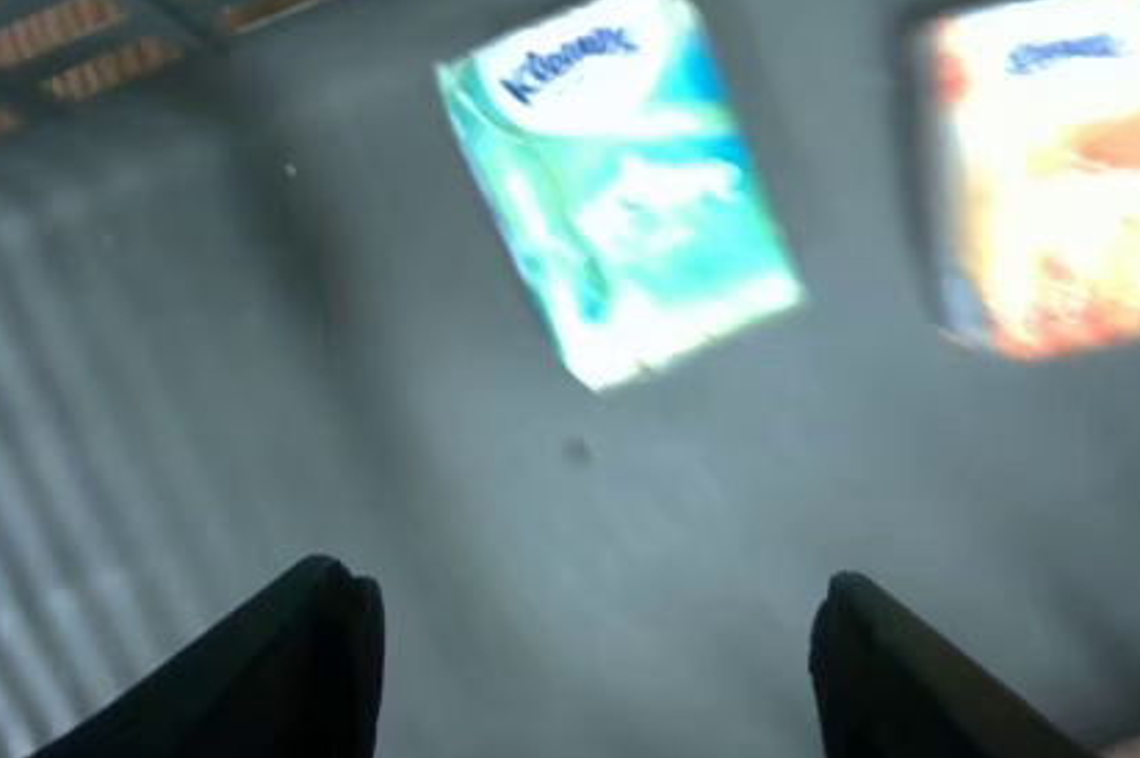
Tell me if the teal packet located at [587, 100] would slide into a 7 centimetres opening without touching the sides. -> Yes.
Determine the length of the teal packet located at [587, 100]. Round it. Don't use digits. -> Seven centimetres.
